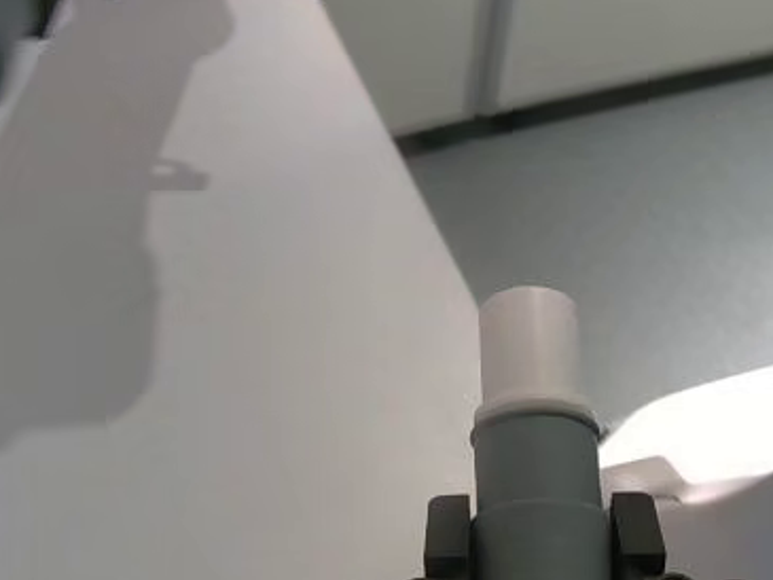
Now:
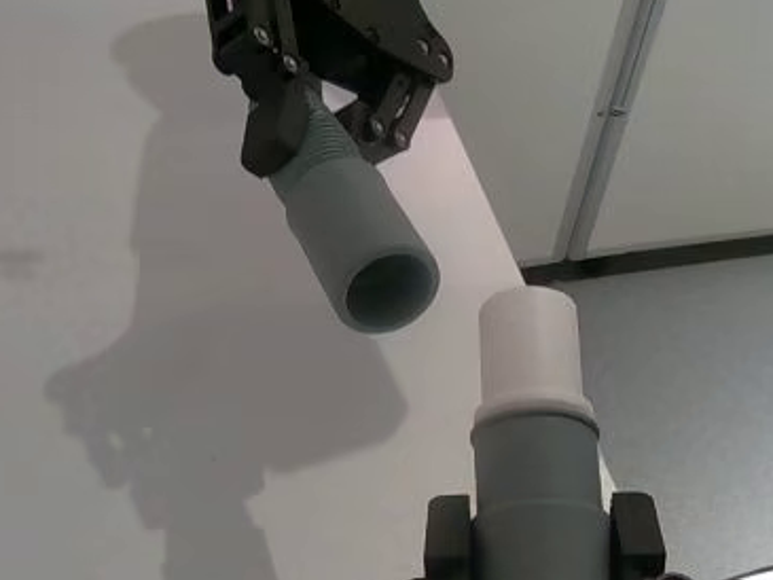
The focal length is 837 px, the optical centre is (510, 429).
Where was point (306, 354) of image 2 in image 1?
[160, 162]
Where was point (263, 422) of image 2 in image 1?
[124, 222]
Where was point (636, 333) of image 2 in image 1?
[555, 184]
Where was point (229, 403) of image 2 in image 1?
[90, 208]
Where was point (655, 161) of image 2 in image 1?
[556, 1]
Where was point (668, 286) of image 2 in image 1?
[584, 134]
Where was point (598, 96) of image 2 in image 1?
out of view
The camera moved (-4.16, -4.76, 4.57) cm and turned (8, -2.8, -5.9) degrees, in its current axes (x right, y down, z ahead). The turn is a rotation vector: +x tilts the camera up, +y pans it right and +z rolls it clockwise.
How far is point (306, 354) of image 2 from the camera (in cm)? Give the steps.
In image 1: (160, 162)
Lens distortion: small
Without the rotation = (160, 162) rotated by (-8, 2.8, 5.9) degrees = (240, 259)
Parallax in y = 259 - 354 = -95 px
Pixels from centre = 259 - 429 = -170 px
Depth = (focal length * move down - pixels from centre * move ahead) / parallax = (837 * (-4.76) - (-170) * 4.57) / (-95) = (-3984.12 - (-776.9)) / (-95) = -3207.22 / (-95) = 33.8 cm
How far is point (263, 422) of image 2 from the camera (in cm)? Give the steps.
In image 1: (124, 222)
Lens distortion: small
Without the rotation = (124, 222) rotated by (-8, 2.8, 5.9) degrees = (198, 311)
Parallax in y = 311 - 422 = -111 px
Pixels from centre = 311 - 429 = -118 px
Depth = (focal length * move down - pixels from centre * move ahead) / parallax = (837 * (-4.76) - (-118) * 4.57) / (-111) = (-3984.12 - (-539.26)) / (-111) = -3444.86 / (-111) = 31.0 cm
